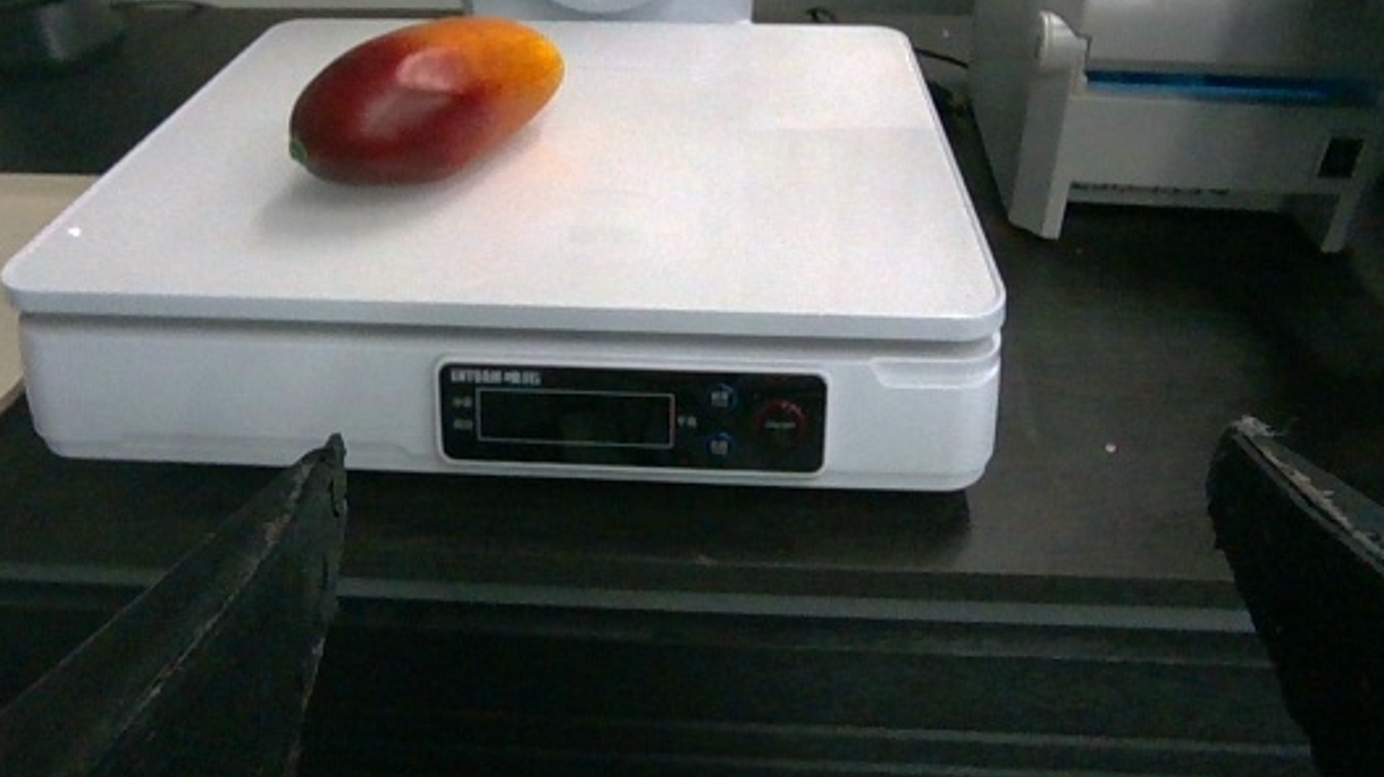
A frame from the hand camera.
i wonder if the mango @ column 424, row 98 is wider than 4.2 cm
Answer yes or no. Yes
